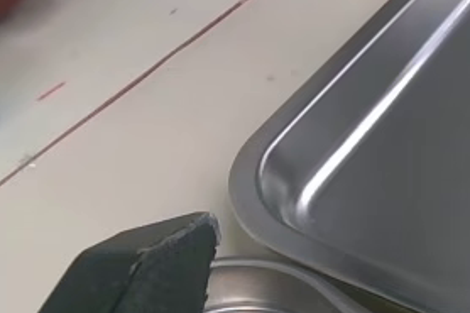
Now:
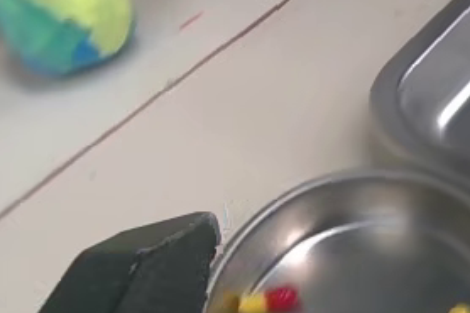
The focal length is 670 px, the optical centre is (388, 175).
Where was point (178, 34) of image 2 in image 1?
[37, 106]
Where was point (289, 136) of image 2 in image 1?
[149, 218]
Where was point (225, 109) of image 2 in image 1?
[83, 189]
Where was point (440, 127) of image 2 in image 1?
[301, 207]
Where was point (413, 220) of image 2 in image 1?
[271, 306]
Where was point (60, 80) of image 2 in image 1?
out of view
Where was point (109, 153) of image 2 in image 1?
out of view
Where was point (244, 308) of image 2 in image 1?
out of view
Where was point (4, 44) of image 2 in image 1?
out of view
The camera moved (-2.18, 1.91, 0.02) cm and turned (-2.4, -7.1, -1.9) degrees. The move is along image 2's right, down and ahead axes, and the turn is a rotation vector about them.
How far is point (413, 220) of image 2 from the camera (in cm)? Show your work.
In image 1: (271, 306)
Lens distortion: small
Corrected for the turn = (271, 306) rotated by (2.4, 7.1, 1.9) degrees = (352, 273)
Parallax in x = 352 − 413 = -61 px
Pixels from centre = 352 − 388 = -36 px
Depth = (focal length × move right − pixels from centre × move ahead) / parallax = (670 × (-2.18) − (-36) × 0.02) / (-61) = (-1460.6 − (-0.72)) / (-61) = -1459.88 / (-61) = 23.9 cm
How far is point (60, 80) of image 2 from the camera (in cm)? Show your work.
In image 1: out of view, so can't triangulate
Estimated depth ≈ 32.3 cm
